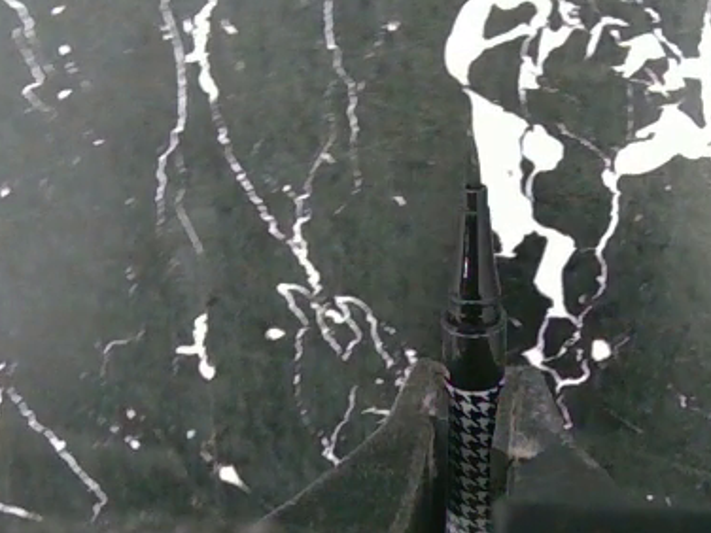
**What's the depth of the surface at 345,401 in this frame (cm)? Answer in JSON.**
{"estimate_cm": 19.0}

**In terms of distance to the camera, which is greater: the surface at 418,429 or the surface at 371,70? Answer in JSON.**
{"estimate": "surface at 371,70"}

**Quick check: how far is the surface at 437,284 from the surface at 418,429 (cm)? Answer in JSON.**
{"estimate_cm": 6.6}

